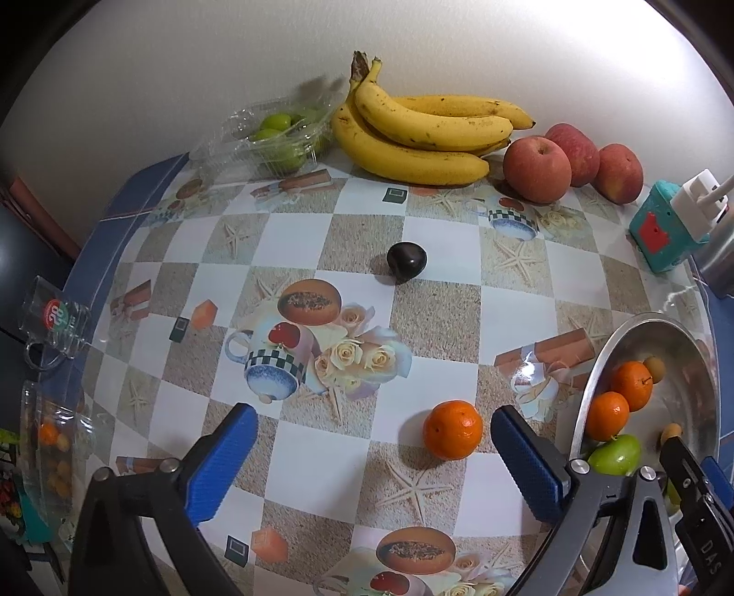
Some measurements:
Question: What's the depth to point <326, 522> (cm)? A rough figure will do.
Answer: 16

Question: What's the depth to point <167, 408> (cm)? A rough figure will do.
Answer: 20

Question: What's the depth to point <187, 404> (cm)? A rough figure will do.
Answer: 20

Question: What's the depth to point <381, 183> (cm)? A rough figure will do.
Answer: 26

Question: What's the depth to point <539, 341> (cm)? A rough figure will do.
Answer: 19

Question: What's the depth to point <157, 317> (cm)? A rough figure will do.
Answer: 23

